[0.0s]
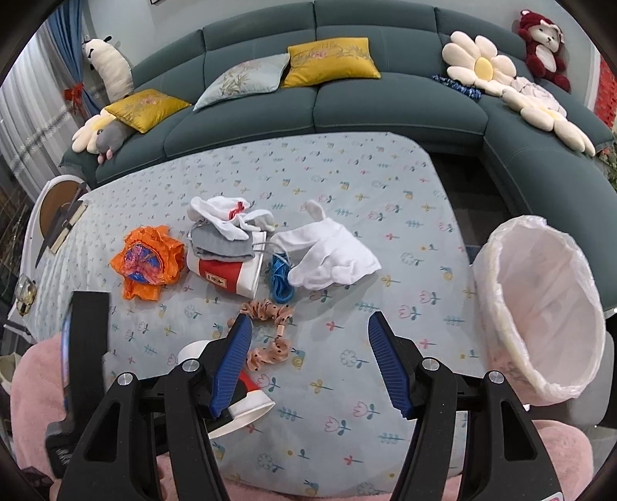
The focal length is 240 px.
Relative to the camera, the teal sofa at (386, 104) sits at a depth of sixty-nine centimetres.
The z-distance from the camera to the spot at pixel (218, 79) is eighty-five centimetres.
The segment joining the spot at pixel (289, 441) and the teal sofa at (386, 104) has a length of ninety-three centimetres.
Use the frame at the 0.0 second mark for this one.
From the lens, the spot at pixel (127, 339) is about twenty-five centimetres away.
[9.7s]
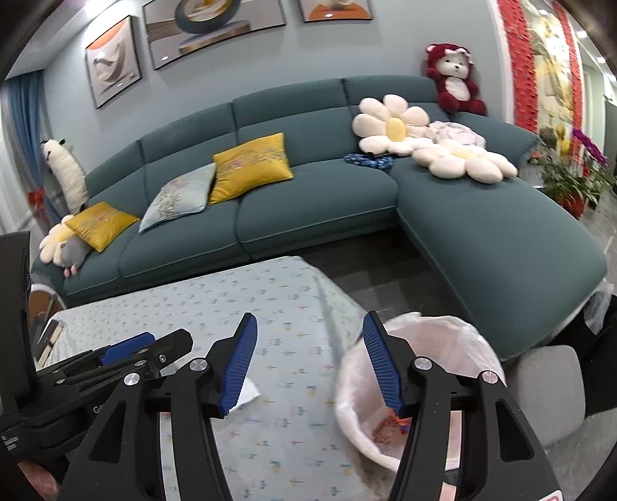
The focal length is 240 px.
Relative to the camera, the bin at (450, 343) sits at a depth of thirty-four centimetres.
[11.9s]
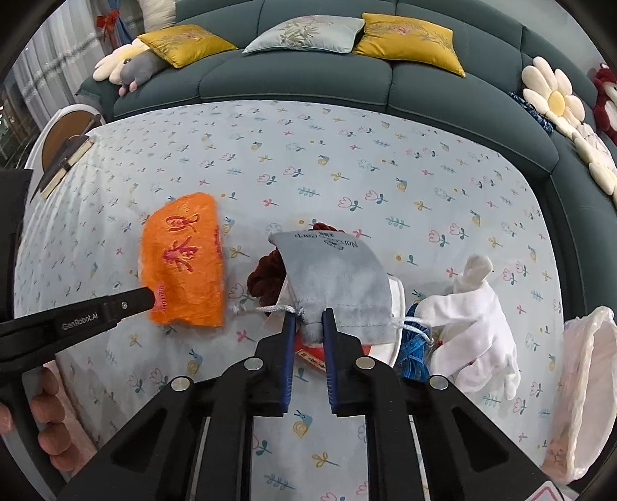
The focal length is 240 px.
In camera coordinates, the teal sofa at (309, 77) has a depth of sixty centimetres.
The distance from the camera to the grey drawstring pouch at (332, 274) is thirteen centimetres.
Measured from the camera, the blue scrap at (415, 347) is fifteen centimetres away.
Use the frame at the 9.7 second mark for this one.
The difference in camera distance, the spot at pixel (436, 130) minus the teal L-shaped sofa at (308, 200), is twenty-one centimetres.
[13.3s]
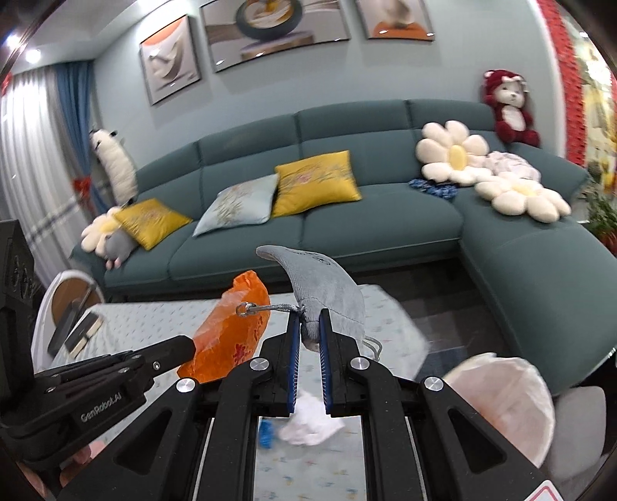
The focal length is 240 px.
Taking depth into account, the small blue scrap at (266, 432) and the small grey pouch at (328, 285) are thirty-three centimetres apart.
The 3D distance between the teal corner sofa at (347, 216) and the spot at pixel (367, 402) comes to ninety-six centimetres.
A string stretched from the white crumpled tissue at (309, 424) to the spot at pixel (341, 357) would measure thirty centimetres.
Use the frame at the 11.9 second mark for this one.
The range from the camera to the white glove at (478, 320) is fourteen centimetres.
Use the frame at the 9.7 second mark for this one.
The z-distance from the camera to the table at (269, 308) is forty-seven centimetres.
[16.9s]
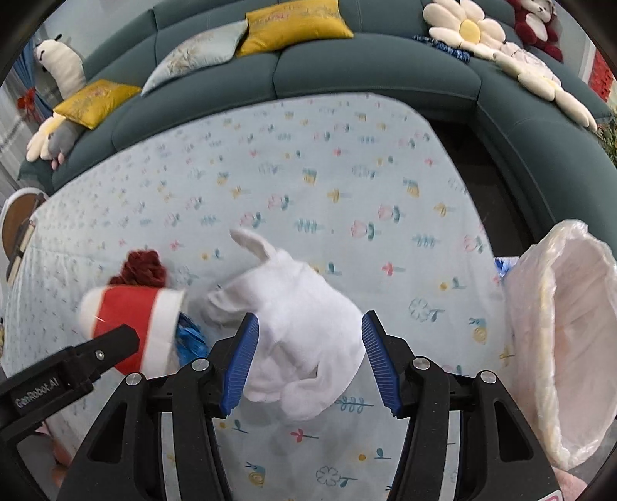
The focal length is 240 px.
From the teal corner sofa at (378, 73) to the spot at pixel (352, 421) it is seventy-eight centimetres.
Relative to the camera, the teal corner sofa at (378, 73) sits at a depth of fifty-two centimetres.
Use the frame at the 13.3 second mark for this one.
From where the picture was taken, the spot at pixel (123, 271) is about one hundred twelve centimetres away.
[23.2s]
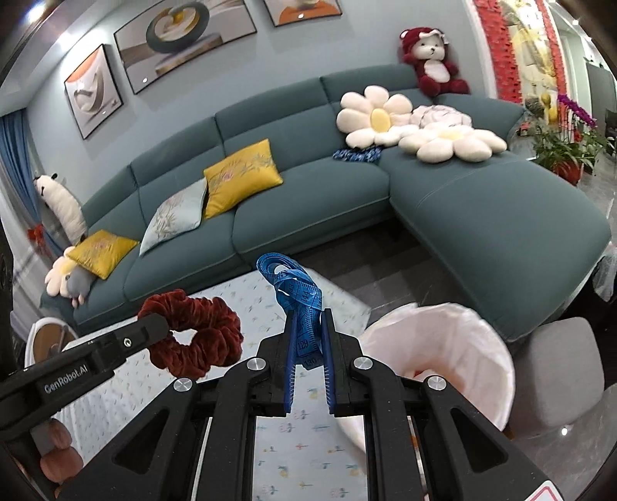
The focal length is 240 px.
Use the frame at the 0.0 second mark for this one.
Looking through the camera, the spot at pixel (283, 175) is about thirty-nine centimetres away.
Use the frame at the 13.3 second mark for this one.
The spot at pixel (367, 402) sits six centimetres from the camera.
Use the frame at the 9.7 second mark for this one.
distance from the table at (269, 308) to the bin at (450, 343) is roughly thirty-five centimetres
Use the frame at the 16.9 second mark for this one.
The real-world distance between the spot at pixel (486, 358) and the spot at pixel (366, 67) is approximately seventy-four centimetres.
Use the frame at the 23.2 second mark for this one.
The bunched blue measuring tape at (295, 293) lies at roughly twelve centimetres from the camera.
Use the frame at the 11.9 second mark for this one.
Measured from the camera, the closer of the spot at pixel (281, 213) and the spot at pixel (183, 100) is the spot at pixel (281, 213).
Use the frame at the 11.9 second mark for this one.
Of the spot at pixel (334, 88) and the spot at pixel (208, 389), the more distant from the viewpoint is the spot at pixel (334, 88).
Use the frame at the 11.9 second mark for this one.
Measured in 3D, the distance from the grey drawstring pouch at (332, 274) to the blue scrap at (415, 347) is eight centimetres.
